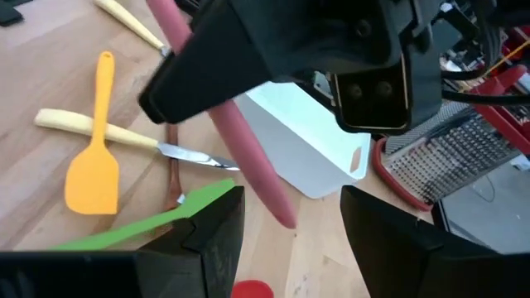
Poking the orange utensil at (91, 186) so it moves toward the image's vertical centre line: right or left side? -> left
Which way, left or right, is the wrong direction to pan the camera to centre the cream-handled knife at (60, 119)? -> right
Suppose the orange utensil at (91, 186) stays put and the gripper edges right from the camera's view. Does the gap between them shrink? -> no
